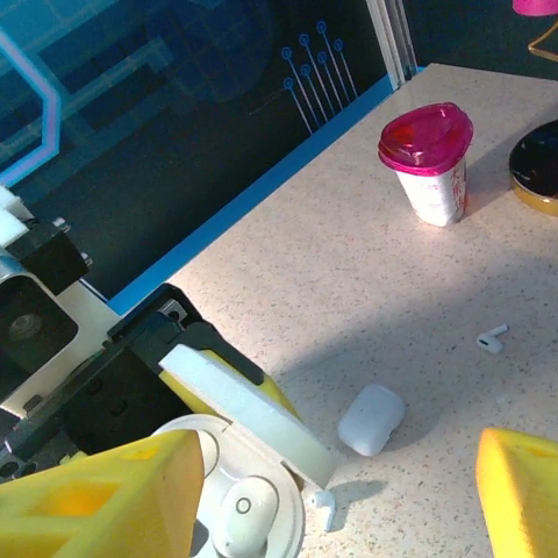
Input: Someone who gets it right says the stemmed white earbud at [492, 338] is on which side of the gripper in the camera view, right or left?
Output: right
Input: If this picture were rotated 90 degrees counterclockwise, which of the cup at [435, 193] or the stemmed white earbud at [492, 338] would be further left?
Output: the cup
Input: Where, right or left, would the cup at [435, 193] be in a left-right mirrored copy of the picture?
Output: left
